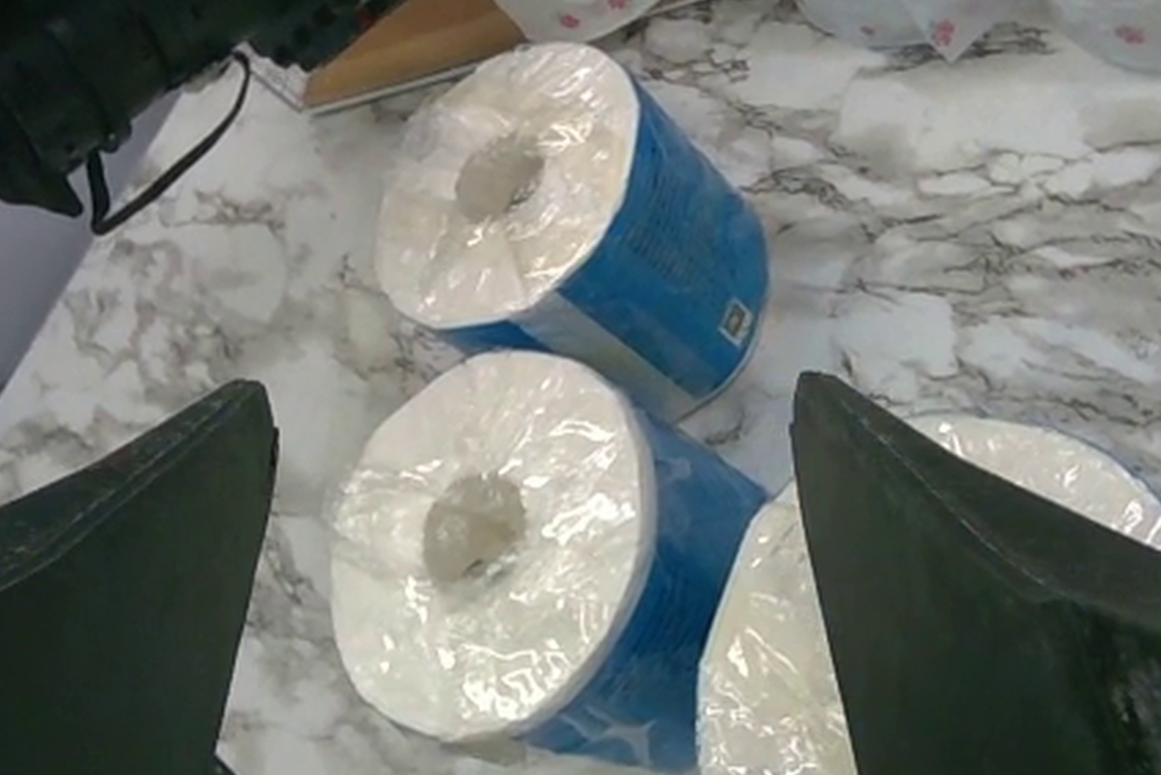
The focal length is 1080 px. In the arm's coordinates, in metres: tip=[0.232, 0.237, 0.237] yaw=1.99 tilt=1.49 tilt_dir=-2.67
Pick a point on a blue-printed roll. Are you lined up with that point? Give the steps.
Blue-printed roll: pixel (554, 217)
Where the gripper would land, going straight down: (965, 702)
Error right in the image ≈ -0.070 m
Error up in the image ≈ 0.133 m
Image right, in the arm's axes = (cos(yaw), sin(yaw)) = (cos(1.99), sin(1.99)) = (-0.407, 0.913)
Image up, in the arm's axes = (-sin(yaw), cos(yaw)) = (-0.913, -0.407)
Move = error right × image right + error up × image up = -0.070 × (-0.407, 0.913) + 0.133 × (-0.913, -0.407) = (-0.093, -0.118) m
Target = tip + move = (0.232, 0.237) + (-0.093, -0.118) = (0.139, 0.119) m
Distance to move = √((-0.093)² + (-0.118)²) = 0.150 m
Lined up (within 0.02 m)? 0.150 ≥ 0.02, so no
